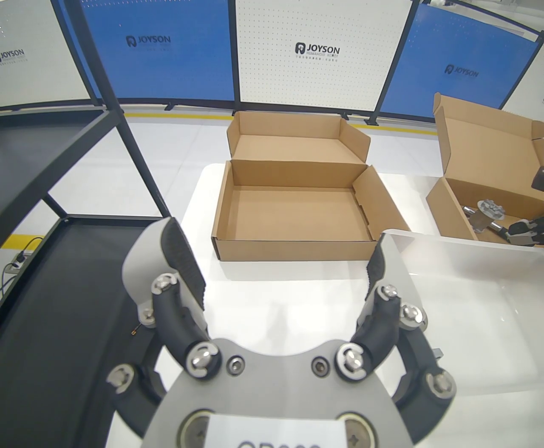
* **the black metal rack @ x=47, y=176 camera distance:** 10.6 in
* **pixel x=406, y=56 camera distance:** 59.8 in
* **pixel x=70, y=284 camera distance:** 19.6 in
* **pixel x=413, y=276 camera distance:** 13.9 in
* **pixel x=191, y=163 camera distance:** 58.6 in
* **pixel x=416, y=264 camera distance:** 13.3 in
